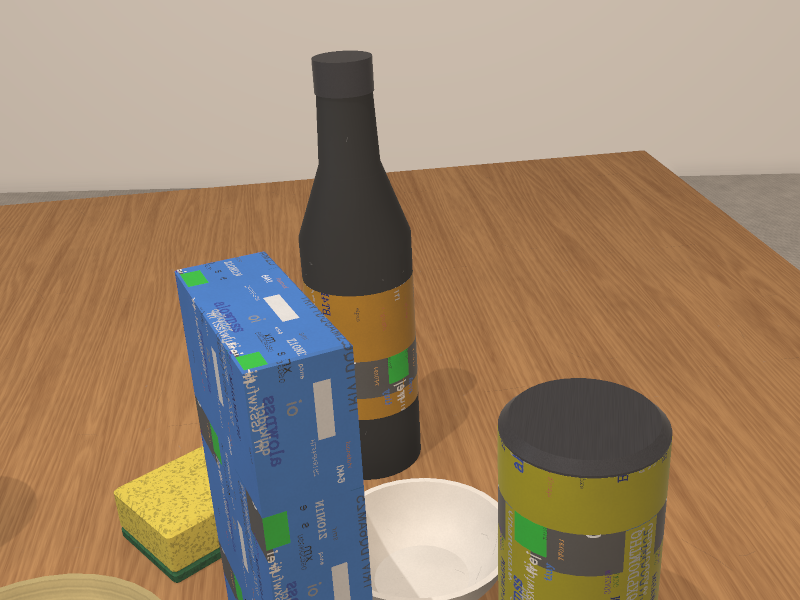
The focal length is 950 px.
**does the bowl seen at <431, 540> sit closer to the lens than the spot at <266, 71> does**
Yes

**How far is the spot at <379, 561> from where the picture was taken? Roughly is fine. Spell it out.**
Four hundred sixty-nine millimetres

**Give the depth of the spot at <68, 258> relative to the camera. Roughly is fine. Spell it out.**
Eight hundred sixty-three millimetres

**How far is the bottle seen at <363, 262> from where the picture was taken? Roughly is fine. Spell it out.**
Four hundred eighty-one millimetres

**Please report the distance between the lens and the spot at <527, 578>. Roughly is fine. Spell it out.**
Three hundred sixty-nine millimetres

